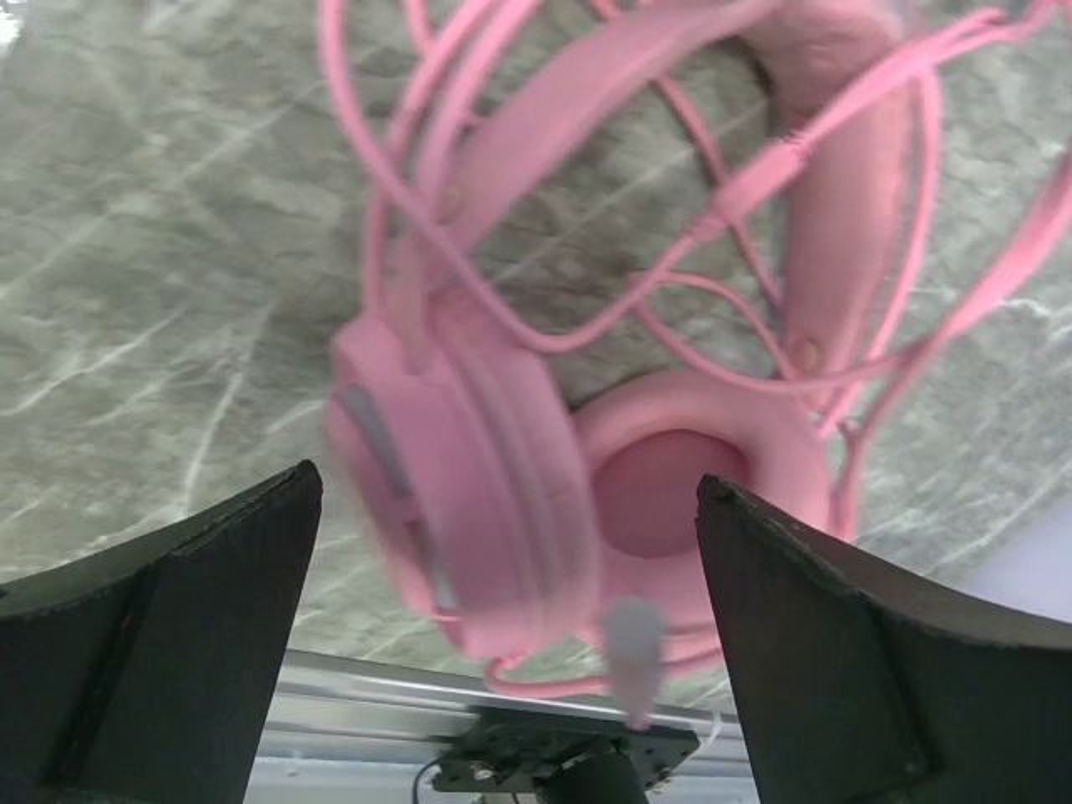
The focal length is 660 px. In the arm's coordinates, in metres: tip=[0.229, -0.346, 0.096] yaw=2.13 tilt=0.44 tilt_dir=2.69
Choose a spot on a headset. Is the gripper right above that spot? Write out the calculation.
Headset: at (526, 515)
Spot straight below the gripper: (505, 478)
Error right in the picture ≈ 0.004 m
Error up in the picture ≈ -0.009 m
Picture right, in the arm's axes = (cos(yaw), sin(yaw)) = (cos(2.13), sin(2.13)) = (-0.531, 0.848)
Picture up, in the arm's axes = (-sin(yaw), cos(yaw)) = (-0.848, -0.531)
Move = error right × picture right + error up × picture up = 0.004 × (-0.531, 0.848) + (-0.009) × (-0.848, -0.531) = (0.006, 0.008) m
Goal = tip + move = (0.229, -0.346) + (0.006, 0.008) = (0.235, -0.338) m
Distance to move = √(0.006² + 0.008²) = 0.010 m
Lined up (within 0.02 m)? 0.010 < 0.02, so yes
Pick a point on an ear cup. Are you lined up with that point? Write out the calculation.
Ear cup: at (672, 427)
Spot straight below the gripper: (505, 478)
Error right in the picture ≈ 0.078 m
Error up in the picture ≈ -0.043 m (as if seen from straight overhead; perspective puts the point's pixel above the landing spot)
Picture right, in the arm's axes = (cos(yaw), sin(yaw)) = (cos(2.13), sin(2.13)) = (-0.531, 0.848)
Picture up, in the arm's axes = (-sin(yaw), cos(yaw)) = (-0.848, -0.531)
Move = error right × picture right + error up × picture up = 0.078 × (-0.531, 0.848) + (-0.043) × (-0.848, -0.531) = (-0.005, 0.089) m
Goal = tip + move = (0.229, -0.346) + (-0.005, 0.089) = (0.224, -0.257) m
Distance to move = √((-0.005)² + 0.089²) = 0.089 m
Lined up (within 0.02 m)? 0.089 ≥ 0.02, so no
